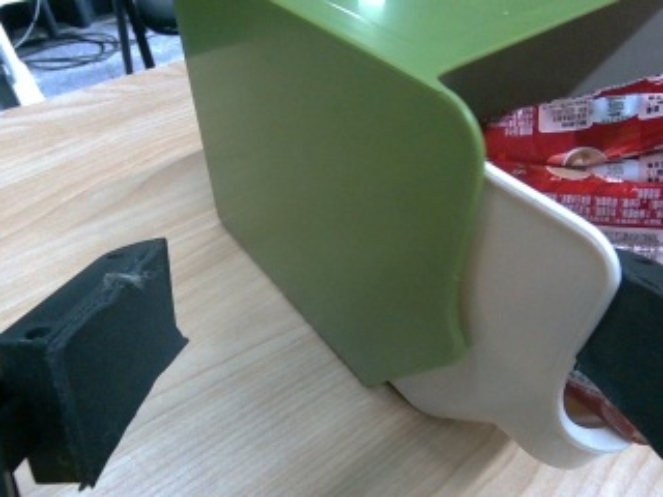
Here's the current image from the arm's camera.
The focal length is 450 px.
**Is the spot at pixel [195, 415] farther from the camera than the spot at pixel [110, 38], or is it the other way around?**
spot at pixel [110, 38]

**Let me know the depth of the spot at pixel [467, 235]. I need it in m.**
0.087

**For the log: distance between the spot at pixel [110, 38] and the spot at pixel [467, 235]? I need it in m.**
1.969

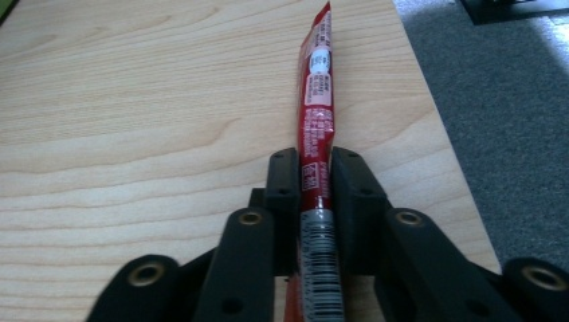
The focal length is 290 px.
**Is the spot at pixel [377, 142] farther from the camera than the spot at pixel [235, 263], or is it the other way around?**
spot at pixel [377, 142]

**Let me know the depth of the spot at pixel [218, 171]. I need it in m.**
0.127

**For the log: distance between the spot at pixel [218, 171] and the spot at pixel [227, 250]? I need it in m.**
0.070

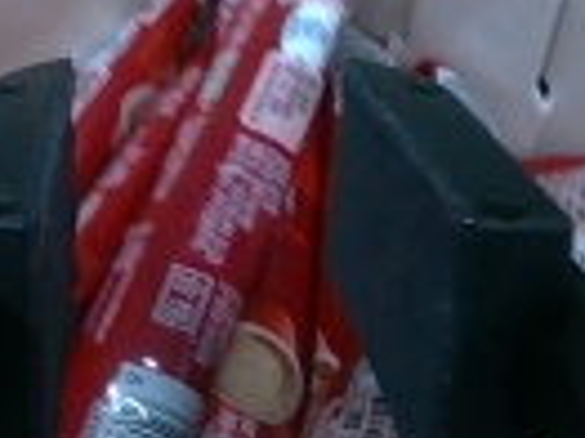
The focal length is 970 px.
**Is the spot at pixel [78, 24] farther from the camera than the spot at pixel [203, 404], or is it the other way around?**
spot at pixel [78, 24]

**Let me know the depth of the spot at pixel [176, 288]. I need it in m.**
0.135

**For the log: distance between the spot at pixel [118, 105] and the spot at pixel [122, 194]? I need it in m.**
0.028

